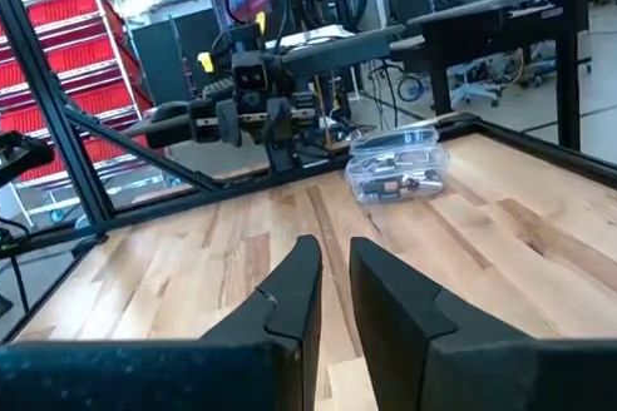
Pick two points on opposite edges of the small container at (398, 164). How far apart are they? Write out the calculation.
Physical size ≈ 16.1 cm
Edge pixels: (345, 174), (448, 157)
Size in pixels = √((448 − 345)² + (174 − 157)²) = 104 px
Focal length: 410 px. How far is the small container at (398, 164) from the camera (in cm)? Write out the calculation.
Depth = focal length × physical size / size in pixels = 410 × 16.1 / 104 = 63.5 cm
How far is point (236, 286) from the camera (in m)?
0.474
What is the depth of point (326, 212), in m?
0.599
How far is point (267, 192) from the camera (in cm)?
73.9
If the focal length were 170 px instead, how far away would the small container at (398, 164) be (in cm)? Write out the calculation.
Depth = focal length × physical size / size in pixels = 170 × 16.1 / 104 = 26.3 cm
